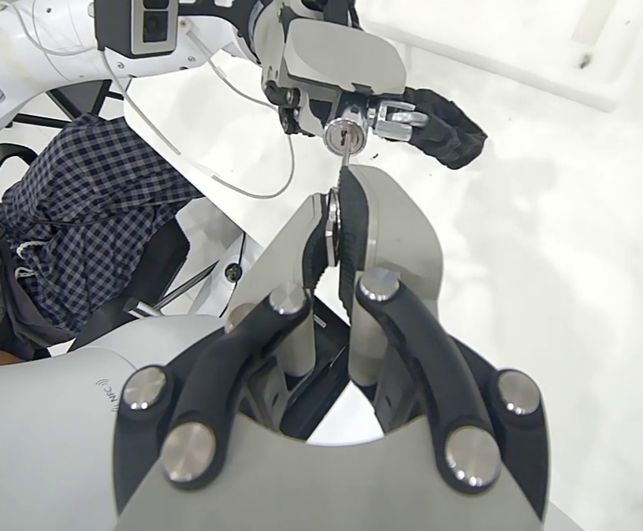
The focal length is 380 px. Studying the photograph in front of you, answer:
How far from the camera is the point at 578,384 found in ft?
1.418

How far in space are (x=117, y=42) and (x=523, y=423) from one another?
0.247 m

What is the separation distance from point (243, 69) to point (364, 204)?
54.8cm

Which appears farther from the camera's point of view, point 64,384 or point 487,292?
point 487,292

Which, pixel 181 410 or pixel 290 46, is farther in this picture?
pixel 290 46

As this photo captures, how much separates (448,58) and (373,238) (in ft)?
1.411

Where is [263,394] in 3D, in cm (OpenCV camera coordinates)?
(-1.2, 2.6, 8.4)

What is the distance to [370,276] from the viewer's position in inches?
3.52

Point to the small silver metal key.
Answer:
[345, 151]

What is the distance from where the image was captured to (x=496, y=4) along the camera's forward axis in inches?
14.14

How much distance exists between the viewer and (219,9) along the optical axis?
0.798ft

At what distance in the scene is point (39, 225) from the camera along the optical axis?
82.0 centimetres

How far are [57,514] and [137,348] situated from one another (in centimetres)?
17.4

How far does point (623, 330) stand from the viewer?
400mm

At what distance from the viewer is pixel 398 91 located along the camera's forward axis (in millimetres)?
164

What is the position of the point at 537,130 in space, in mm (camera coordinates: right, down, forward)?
(250, -153, 396)

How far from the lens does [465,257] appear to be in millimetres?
462

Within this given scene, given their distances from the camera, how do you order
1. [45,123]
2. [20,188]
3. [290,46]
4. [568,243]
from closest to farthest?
[290,46] → [568,243] → [20,188] → [45,123]
